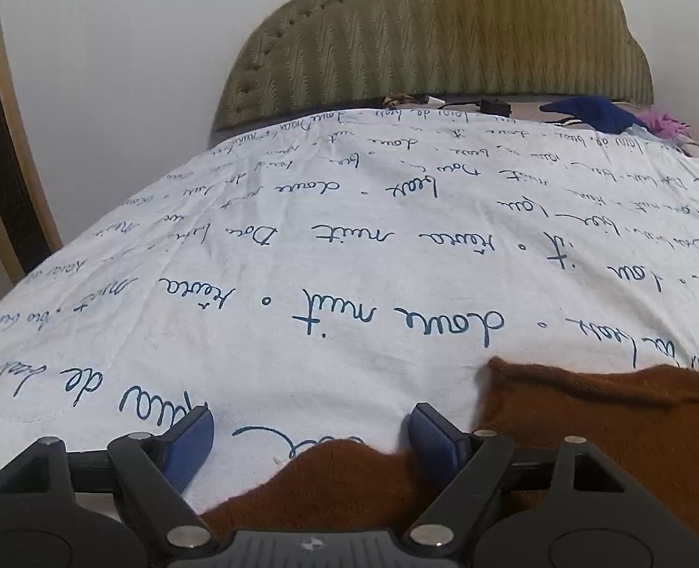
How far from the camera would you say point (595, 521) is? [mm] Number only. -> 56
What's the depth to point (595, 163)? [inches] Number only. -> 14.3
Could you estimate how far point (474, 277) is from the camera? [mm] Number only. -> 199
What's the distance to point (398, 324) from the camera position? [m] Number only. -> 0.172
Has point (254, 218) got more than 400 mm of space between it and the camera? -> Nope
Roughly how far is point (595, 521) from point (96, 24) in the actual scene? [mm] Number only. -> 1049
